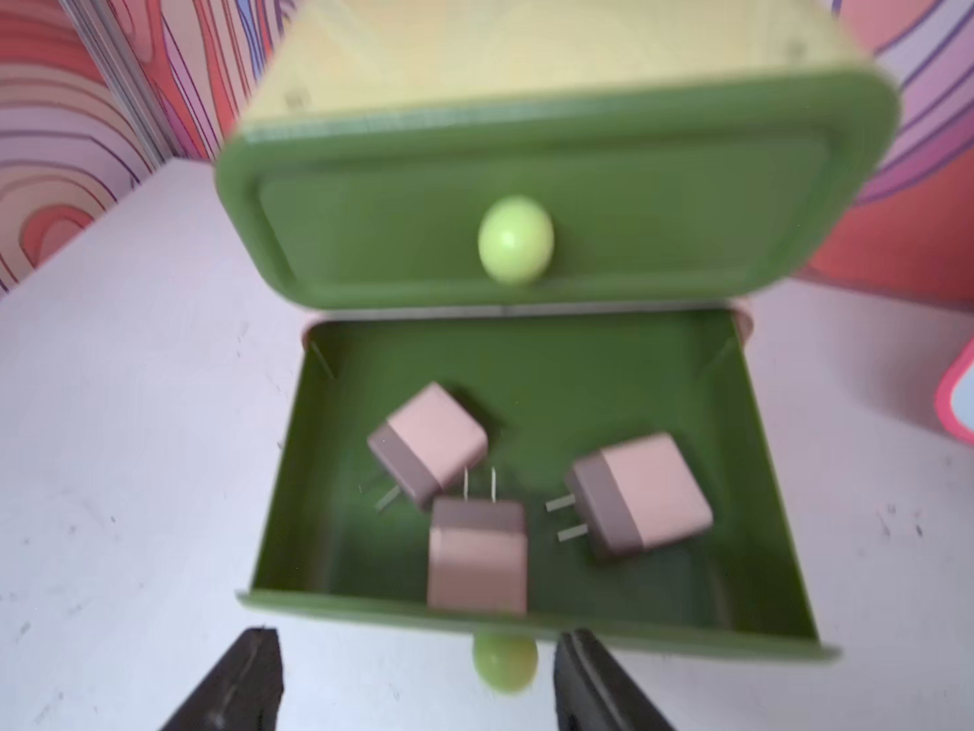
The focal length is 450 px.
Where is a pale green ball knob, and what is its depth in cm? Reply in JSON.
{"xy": [515, 235], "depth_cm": 13.5}
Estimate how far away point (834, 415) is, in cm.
30.3
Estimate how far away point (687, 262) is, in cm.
15.1
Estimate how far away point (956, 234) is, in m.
0.334
